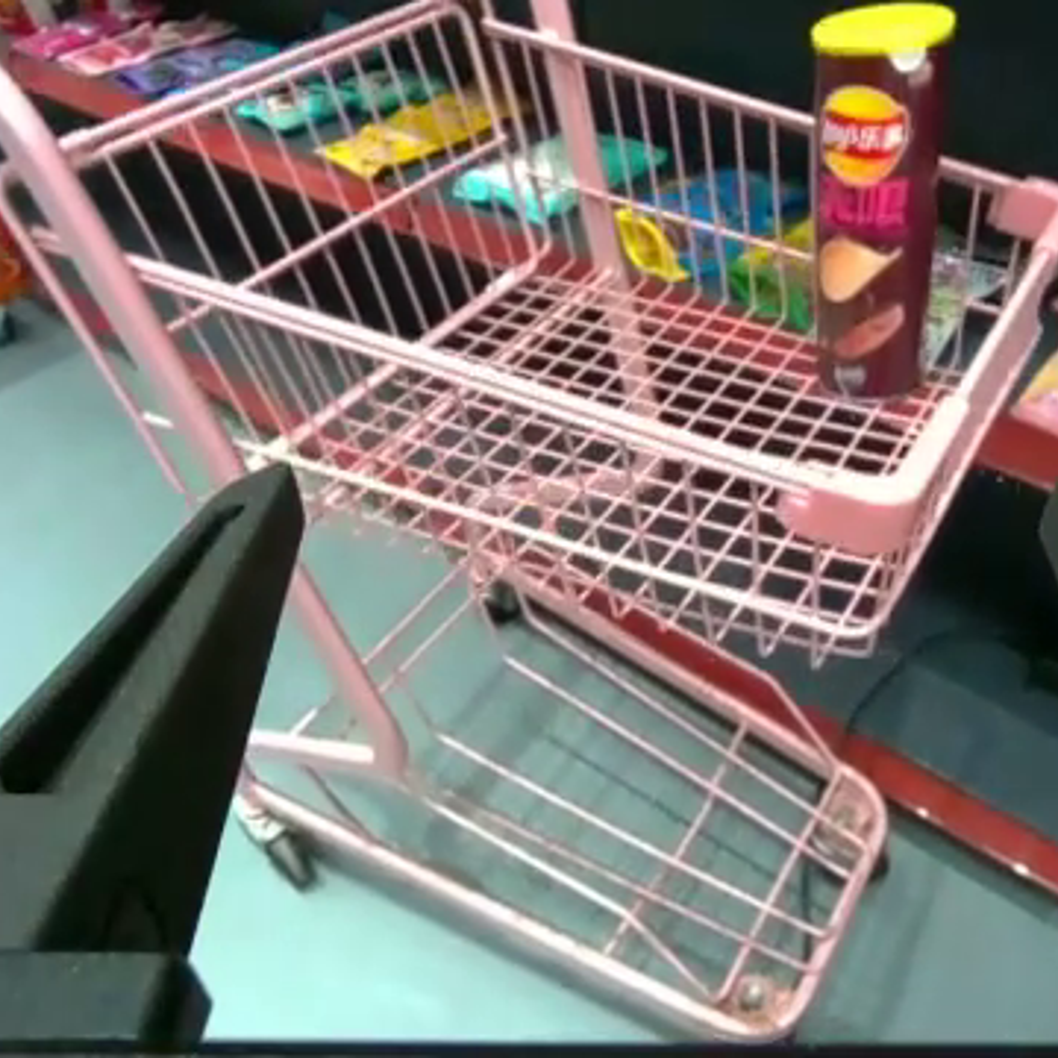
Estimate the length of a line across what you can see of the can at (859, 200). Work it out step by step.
Actual size: about 6.5 cm
Opposite edges: (812, 199), (935, 202)
Size in the image = sqrt((935 - 812)^2 + (202 - 199)^2) = 123 px
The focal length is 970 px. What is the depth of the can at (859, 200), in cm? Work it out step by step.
Depth = focal length * actual size / size in the image = 970 * 6.5 / 123 = 51.3 cm
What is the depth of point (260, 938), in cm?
97.3
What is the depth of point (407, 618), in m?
1.244
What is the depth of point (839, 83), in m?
0.483
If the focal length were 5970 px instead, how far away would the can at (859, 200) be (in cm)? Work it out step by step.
Depth = focal length * actual size / size in the image = 5970 * 6.5 / 123 = 315.5 cm
